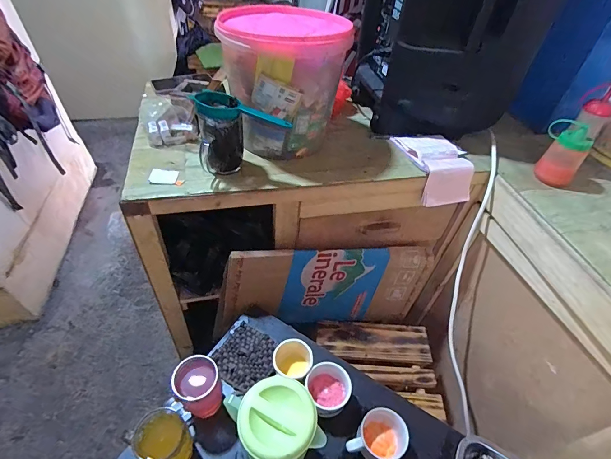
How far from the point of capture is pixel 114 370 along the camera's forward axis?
140.9cm

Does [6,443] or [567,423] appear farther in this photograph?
[6,443]

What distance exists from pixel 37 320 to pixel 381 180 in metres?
1.73

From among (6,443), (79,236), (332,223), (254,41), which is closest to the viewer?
(254,41)

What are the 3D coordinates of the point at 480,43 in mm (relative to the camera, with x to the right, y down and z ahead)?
(346, -368, 670)

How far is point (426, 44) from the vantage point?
69.0cm

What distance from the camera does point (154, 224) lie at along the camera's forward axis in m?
0.66

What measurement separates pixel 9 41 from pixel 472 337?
1855mm

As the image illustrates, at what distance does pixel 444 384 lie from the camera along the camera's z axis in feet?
3.39

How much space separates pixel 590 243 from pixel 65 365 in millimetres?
1796

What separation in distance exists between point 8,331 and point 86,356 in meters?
0.41

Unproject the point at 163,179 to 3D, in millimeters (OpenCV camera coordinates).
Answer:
(-277, -98, 659)

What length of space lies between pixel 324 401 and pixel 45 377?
1315mm

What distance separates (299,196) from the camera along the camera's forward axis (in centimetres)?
70.0

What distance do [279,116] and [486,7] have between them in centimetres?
42.6

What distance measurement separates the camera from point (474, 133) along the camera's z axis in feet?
2.87

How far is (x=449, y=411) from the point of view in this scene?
1008 mm

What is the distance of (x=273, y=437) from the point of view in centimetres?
46.3

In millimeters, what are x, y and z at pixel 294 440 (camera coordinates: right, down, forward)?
(-15, 287, 463)

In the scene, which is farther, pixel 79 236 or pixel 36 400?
pixel 79 236

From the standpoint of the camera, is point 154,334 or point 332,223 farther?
point 154,334

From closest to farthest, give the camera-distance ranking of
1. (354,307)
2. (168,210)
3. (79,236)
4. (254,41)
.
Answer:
1. (254,41)
2. (168,210)
3. (354,307)
4. (79,236)

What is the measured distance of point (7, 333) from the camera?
149.9 cm
